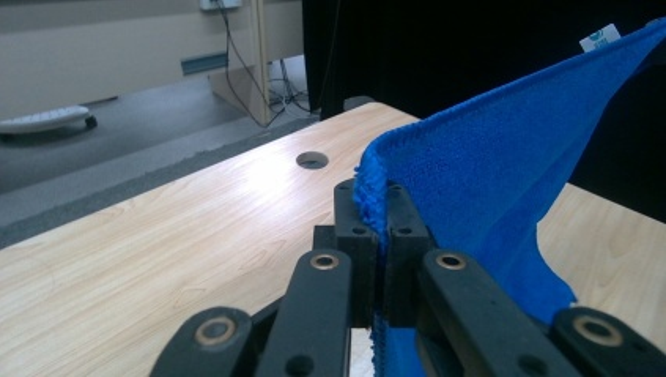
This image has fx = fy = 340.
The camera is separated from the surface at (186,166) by 147 centimeters.
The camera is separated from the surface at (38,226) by 116 centimeters.
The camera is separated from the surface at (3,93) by 109 centimeters.
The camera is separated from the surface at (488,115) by 15 centimeters.
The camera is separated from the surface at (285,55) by 177 centimeters.
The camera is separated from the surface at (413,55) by 141 centimeters.
